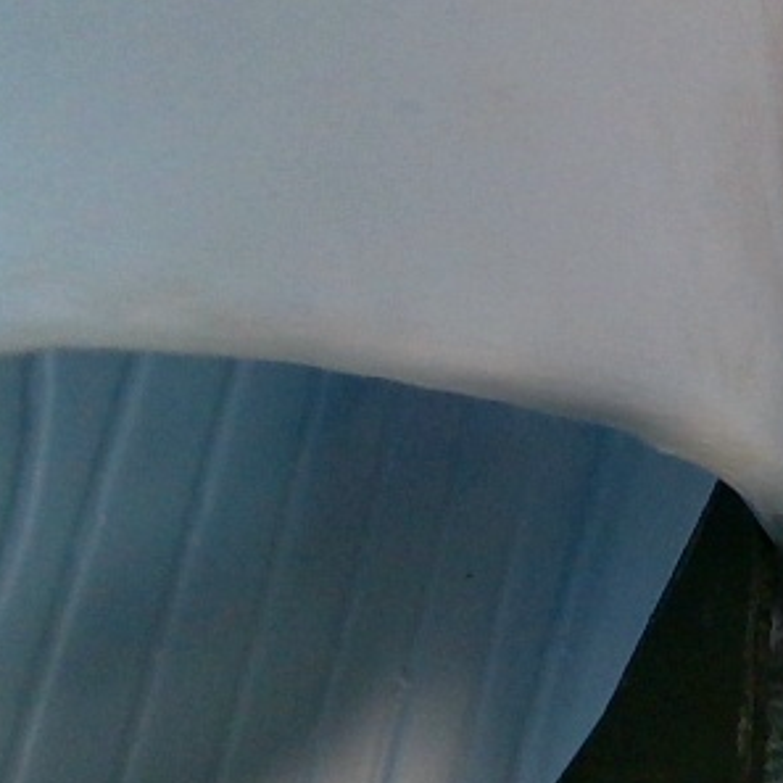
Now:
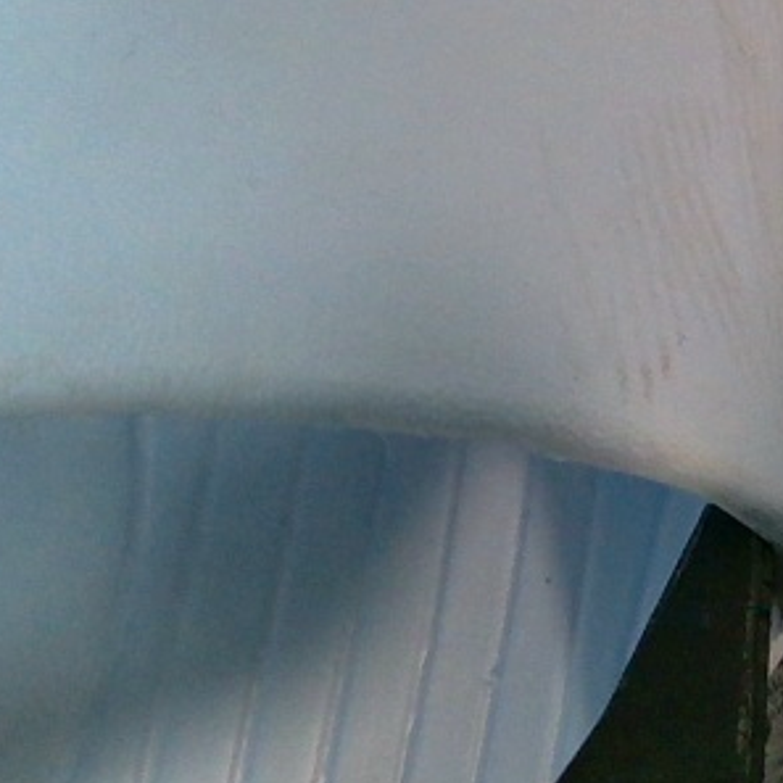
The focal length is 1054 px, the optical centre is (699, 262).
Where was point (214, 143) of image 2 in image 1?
out of view
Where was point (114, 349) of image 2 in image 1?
out of view
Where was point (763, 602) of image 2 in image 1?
on the gripper
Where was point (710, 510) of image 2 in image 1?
on the gripper
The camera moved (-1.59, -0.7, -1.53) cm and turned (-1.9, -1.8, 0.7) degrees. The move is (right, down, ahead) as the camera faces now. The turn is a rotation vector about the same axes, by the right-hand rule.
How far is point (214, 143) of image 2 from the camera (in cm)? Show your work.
Match in image 1: out of view, so can't triangulate
Depth by eye ≈ 7.0 cm
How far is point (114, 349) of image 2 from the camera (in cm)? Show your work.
Match in image 1: out of view, so can't triangulate
Depth by eye ≈ 6.4 cm
